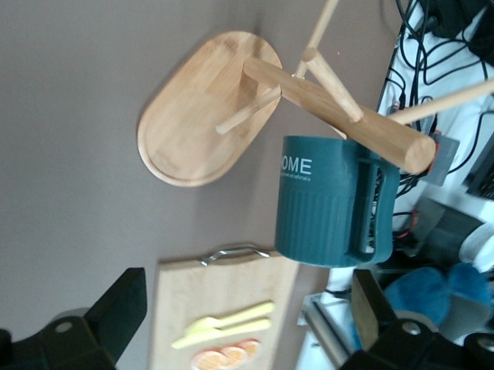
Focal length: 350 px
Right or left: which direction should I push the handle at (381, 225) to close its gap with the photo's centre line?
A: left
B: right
A: left

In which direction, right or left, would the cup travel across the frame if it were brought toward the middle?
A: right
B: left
B: left

